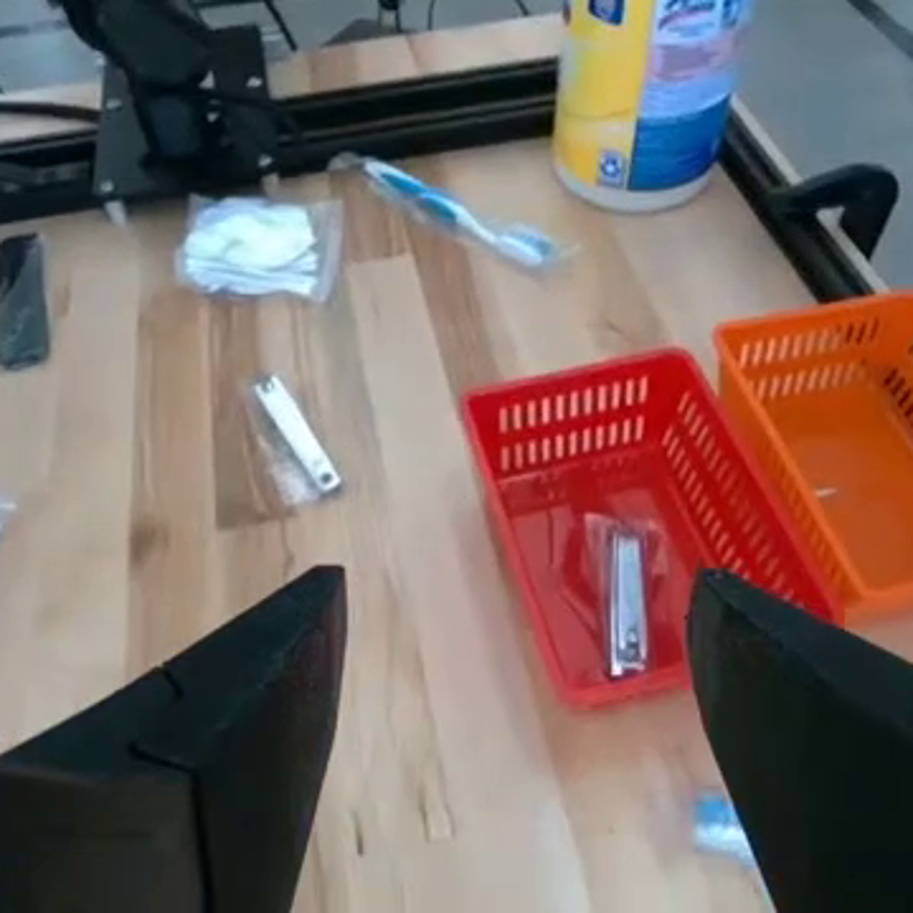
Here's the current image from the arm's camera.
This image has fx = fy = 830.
### sideways move needed to align with the red basket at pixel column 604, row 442? Answer in inches. Format: JSON Use signs: + is right.
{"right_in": 2.8}

### Along the line the hand is pointing, how far ahead of the fingertips does the red basket lie? Answer in inches. Format: JSON
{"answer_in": 11.8}

